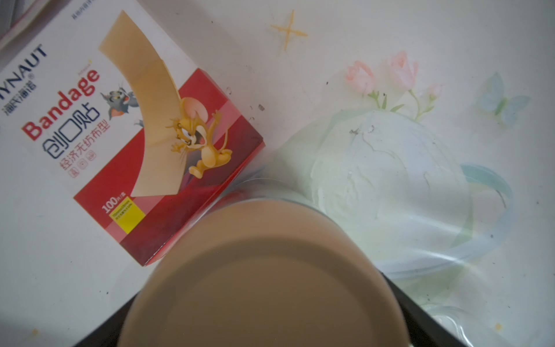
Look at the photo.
Input: How far into the scene is point 75,56, counting from the camera? Use centimeters. Digits only.
Output: 10.6
Input: Is point 106,20 less than 5 centimeters away from where the picture was taken? Answer yes or no.
Output: no
Input: Would you say point 356,186 sits under 30 centimeters away from the camera? Answer yes or no.
Output: yes
Input: Who is nearer to the camera, point 411,82 or point 161,189?
Output: point 161,189
Input: What distance separates point 62,116 from the camera? Use centimeters. Digits only.
Output: 10.8
Input: Distance of point 447,84 from the lens? Use centimeters. Digits only.
Output: 16.9
